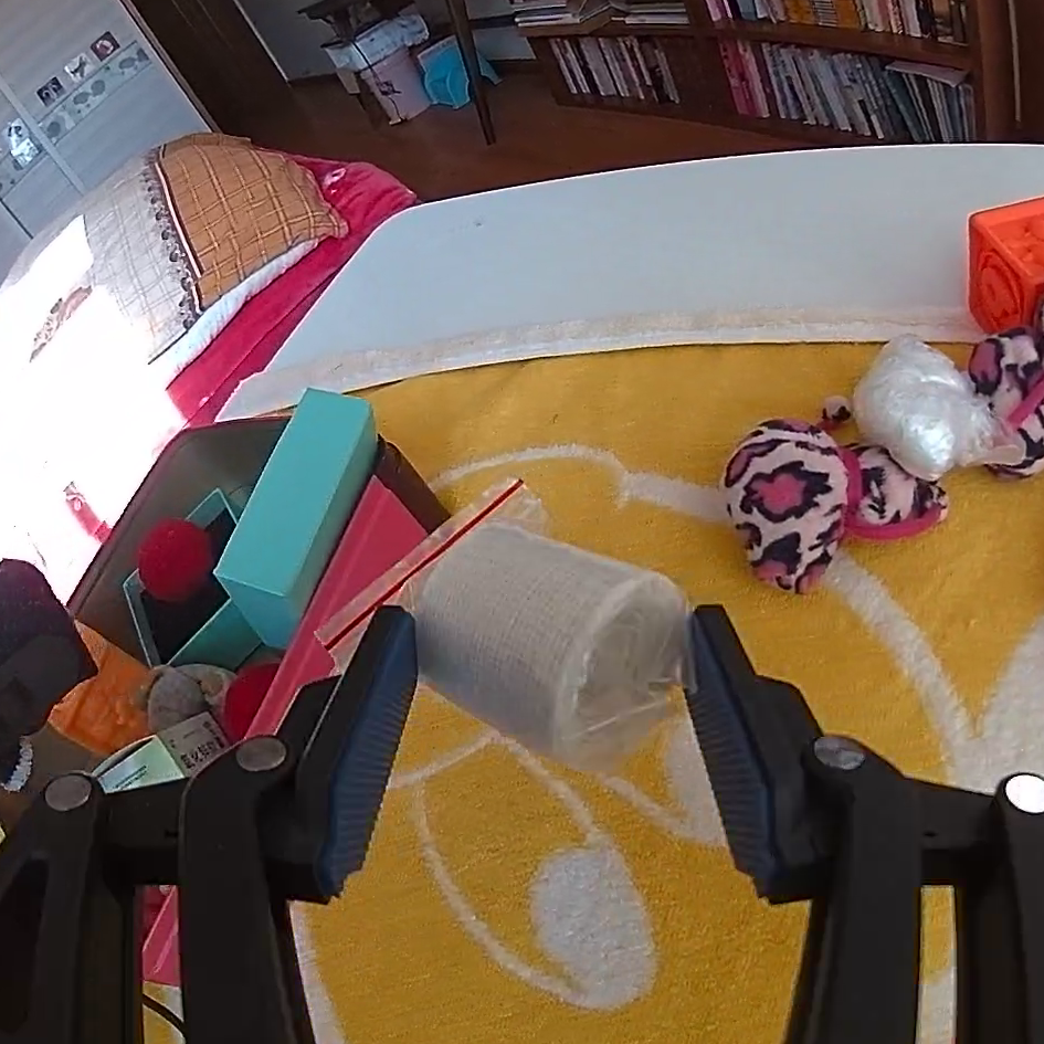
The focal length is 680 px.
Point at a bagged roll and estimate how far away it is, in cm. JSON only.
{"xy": [550, 645], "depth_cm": 10.1}
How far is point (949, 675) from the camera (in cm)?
17.9
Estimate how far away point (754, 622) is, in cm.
22.0
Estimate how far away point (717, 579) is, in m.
0.236
